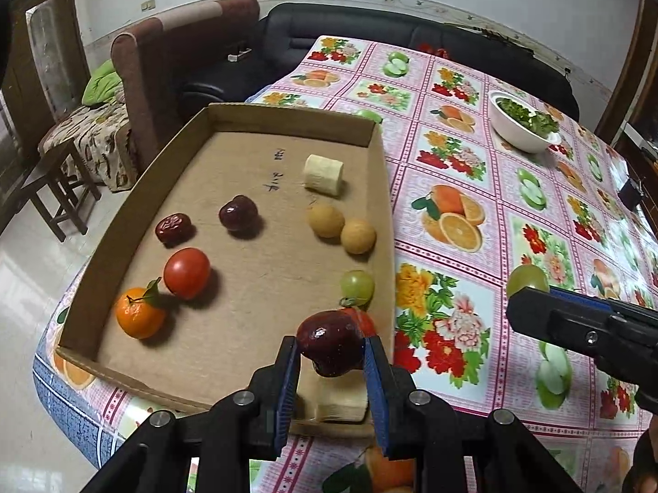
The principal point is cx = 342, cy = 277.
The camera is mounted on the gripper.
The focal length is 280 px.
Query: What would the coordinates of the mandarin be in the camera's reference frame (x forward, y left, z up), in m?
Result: (0.143, 0.115, -0.025)
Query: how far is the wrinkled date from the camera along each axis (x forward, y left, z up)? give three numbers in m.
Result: (0.194, 0.122, 0.033)
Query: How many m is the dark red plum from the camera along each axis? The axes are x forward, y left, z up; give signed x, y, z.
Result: (0.110, 0.000, -0.030)
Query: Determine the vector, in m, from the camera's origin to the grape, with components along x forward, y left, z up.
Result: (0.099, -0.083, -0.004)
